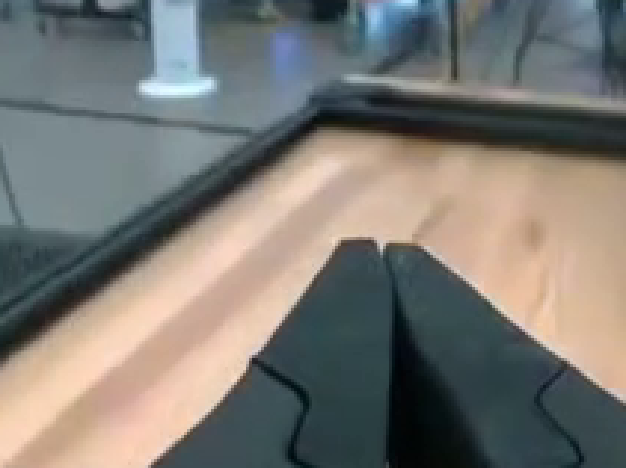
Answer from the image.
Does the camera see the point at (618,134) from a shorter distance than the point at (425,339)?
No.
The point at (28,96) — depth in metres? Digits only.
3.20
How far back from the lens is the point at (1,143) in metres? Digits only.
2.77
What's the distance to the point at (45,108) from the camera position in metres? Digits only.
3.06
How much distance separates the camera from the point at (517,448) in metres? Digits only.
0.06
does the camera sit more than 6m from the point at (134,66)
No.
